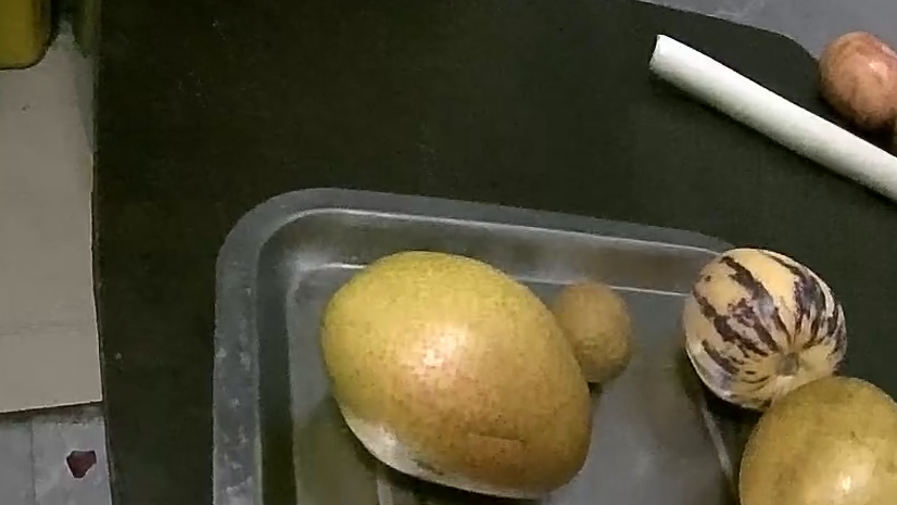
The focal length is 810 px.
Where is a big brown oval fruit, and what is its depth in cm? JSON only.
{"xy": [455, 373], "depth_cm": 17.7}
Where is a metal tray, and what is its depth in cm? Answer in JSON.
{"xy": [238, 362], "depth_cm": 20.8}
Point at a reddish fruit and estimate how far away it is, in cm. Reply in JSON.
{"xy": [864, 79], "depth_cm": 42.2}
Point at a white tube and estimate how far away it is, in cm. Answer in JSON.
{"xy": [824, 139], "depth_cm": 37.9}
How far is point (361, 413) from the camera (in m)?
0.187
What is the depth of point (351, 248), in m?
0.256
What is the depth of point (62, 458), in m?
1.002
